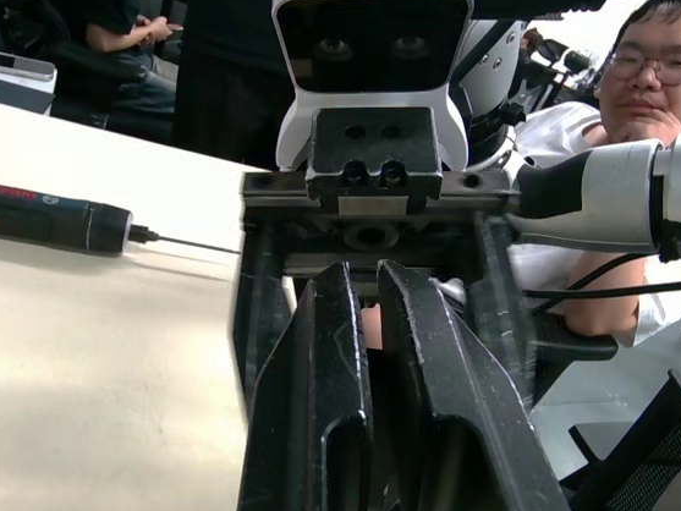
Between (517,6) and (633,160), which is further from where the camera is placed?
(633,160)

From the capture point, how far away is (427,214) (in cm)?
13.3

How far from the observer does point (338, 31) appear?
0.346 feet

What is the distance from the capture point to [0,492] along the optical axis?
22.4 cm

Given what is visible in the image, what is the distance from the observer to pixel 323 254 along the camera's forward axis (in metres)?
0.146

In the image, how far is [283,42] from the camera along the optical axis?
0.110 metres

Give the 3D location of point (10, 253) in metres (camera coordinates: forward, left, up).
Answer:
(0.349, 0.245, 0.001)

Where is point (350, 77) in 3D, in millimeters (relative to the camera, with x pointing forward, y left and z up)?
(120, -2, 44)

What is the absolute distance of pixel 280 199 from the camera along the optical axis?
133mm

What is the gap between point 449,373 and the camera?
0.063 m

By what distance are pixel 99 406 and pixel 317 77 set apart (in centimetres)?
24.6

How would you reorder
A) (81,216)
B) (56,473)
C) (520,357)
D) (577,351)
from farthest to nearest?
(577,351) > (81,216) > (56,473) > (520,357)

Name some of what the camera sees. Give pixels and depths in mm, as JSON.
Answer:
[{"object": "seated person", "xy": [626, 72], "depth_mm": 819}, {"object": "electric screwdriver", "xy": [21, 213], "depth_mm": 343}]

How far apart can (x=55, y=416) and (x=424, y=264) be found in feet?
0.771

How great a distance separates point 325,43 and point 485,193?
0.059 m

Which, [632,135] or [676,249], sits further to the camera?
[632,135]

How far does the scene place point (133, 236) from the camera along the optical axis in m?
0.386
